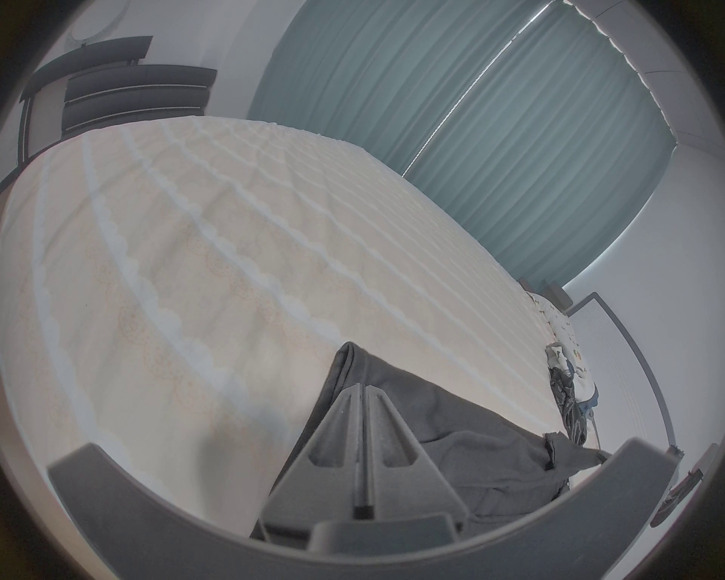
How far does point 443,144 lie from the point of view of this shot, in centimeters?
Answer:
I'd say 111.4 centimeters.
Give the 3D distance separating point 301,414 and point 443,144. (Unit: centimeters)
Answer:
Somewhere around 160.8 centimeters.
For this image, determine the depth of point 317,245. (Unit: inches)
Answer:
8.5 inches from the camera.
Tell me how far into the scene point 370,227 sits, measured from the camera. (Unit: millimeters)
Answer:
I'd say 320 millimeters.
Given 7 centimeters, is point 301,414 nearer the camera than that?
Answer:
No.
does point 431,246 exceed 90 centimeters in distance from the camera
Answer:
No.
